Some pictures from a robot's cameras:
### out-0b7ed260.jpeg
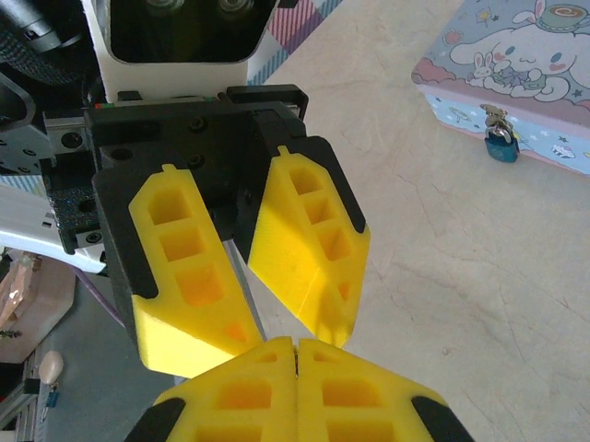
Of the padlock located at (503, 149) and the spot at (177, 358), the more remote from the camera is the padlock located at (503, 149).
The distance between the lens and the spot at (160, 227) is 0.096 meters.
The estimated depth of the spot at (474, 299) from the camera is 0.301 meters.
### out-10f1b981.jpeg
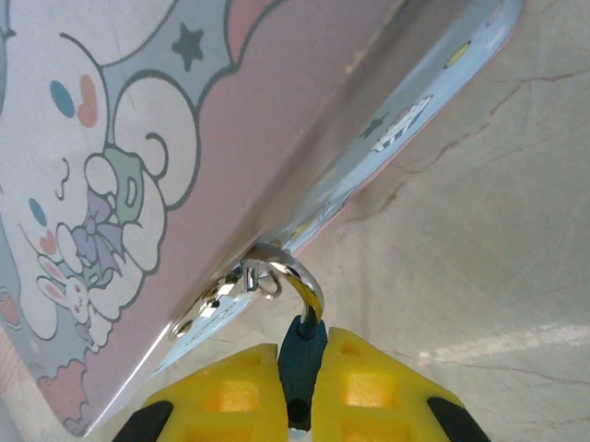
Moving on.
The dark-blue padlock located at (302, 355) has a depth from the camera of 0.080 meters.
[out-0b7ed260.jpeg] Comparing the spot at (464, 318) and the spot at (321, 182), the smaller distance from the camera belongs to the spot at (321, 182).
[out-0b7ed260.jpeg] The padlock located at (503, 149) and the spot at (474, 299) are 0.132 meters apart.
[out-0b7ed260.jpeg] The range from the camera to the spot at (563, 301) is 0.264 meters.
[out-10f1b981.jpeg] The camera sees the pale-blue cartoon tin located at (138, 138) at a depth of 0.061 meters.
